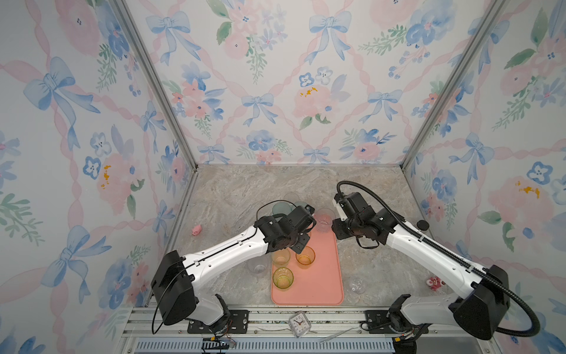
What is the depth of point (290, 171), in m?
1.228
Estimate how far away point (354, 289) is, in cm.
82.8
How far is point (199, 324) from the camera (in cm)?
74.7
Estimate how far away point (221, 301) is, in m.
0.661
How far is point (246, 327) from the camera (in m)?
0.744
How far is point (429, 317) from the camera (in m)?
0.563
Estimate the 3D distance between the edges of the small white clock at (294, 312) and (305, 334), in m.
0.072
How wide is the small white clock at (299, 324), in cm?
7.2
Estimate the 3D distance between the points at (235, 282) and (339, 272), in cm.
40.2
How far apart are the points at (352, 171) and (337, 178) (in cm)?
10.1
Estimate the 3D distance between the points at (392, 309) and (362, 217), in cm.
32.4
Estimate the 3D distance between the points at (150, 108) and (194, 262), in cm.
76.0
